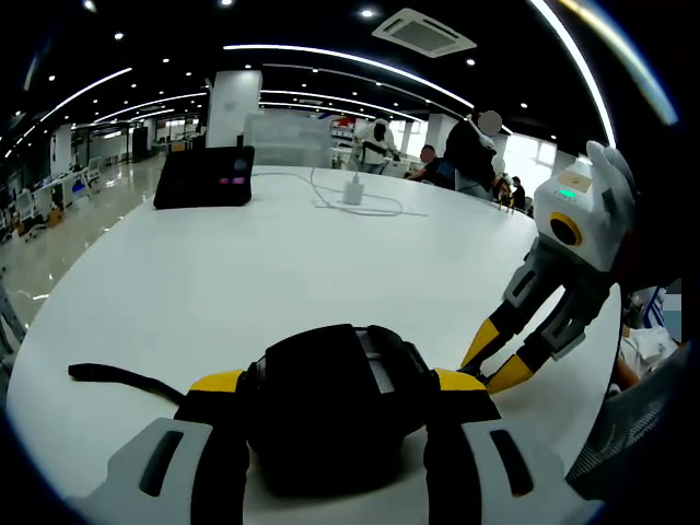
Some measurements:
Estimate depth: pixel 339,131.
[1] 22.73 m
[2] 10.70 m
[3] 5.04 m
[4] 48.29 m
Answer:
[3] 5.04 m
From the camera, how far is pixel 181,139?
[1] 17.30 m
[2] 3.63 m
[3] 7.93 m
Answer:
[2] 3.63 m
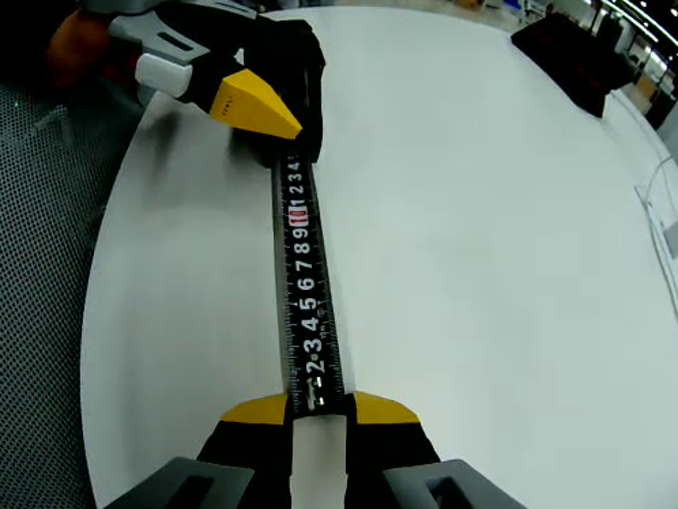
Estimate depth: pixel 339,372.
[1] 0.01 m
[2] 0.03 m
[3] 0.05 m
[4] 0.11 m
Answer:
[4] 0.11 m
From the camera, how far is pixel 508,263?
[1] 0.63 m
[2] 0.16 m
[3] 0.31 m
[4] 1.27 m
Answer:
[2] 0.16 m
